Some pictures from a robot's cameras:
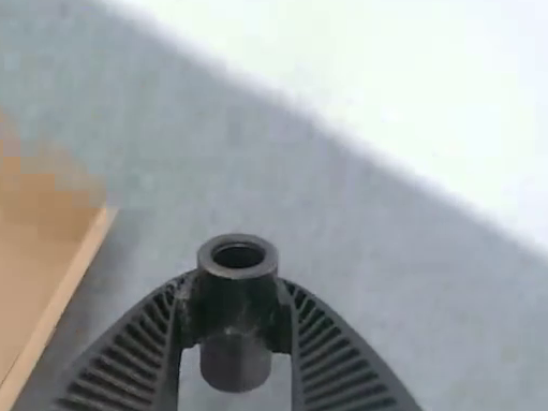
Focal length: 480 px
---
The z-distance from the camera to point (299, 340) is 4 in.
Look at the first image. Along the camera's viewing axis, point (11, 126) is 10 in out.
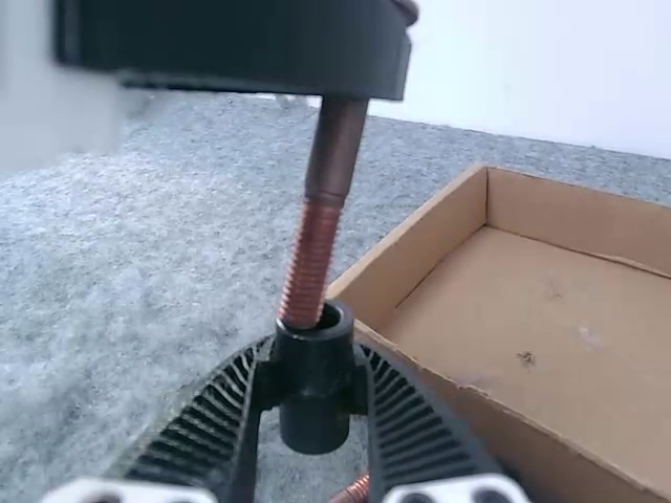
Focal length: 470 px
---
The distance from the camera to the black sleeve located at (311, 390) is 4 in.
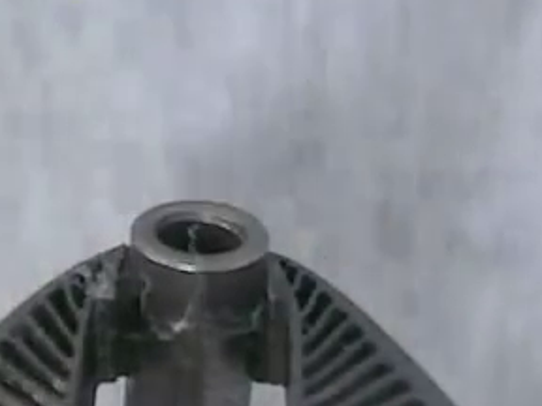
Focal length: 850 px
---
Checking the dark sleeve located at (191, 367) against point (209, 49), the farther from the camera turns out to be point (209, 49).
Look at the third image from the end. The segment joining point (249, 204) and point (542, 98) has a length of 10 in.
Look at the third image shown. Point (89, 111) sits 7 in from the camera.
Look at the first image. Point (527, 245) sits 18 in from the camera.
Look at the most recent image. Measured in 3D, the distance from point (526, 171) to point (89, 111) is 4 in.
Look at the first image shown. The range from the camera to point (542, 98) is 16 in.
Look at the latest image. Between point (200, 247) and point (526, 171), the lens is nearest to point (200, 247).
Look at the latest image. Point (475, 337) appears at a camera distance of 7 in.
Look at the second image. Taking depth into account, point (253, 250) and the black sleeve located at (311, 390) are 7 in apart.
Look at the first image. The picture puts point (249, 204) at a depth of 12 in.
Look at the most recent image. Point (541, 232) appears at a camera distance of 8 in.
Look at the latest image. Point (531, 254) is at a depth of 8 in.
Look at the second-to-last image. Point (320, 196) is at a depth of 4 in.
